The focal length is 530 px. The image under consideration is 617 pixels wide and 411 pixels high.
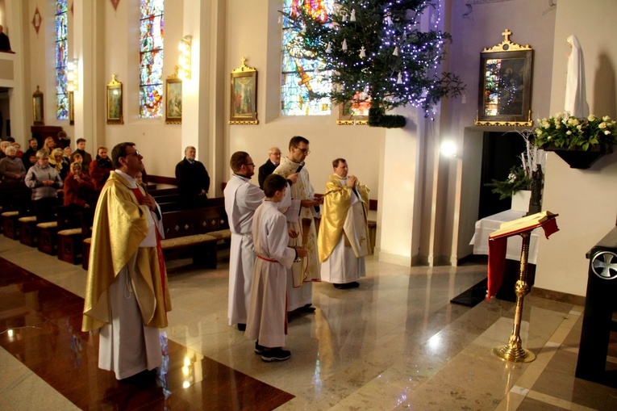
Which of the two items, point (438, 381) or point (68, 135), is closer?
point (438, 381)

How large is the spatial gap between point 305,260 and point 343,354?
121 cm

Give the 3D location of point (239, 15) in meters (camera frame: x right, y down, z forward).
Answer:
(-1.46, -4.03, 11.19)

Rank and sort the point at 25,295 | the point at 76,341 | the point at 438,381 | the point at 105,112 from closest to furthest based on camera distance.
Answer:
the point at 438,381, the point at 76,341, the point at 25,295, the point at 105,112

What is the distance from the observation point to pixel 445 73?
7949 mm

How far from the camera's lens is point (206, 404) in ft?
12.6

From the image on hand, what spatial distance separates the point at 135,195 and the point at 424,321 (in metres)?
3.39

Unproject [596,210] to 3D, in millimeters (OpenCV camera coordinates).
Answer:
(3151, 53, 5754)

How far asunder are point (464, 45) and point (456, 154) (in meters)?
1.67

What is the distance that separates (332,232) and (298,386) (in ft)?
10.1

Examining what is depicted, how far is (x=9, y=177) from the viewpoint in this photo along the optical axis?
424 inches

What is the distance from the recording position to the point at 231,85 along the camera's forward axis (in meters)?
11.4

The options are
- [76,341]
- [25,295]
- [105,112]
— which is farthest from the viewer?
[105,112]

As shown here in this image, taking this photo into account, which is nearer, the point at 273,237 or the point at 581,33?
the point at 273,237

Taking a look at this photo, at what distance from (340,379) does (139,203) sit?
212 centimetres

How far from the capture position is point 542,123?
5.48m

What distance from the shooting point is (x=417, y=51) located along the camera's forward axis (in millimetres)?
7074

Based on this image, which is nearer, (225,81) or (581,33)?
(581,33)

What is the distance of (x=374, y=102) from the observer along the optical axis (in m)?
7.56

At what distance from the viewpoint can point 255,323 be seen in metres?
4.55

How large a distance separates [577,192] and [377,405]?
3683mm

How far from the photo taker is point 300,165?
580cm

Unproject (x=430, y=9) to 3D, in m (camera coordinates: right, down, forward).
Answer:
(1.82, -2.93, 7.86)
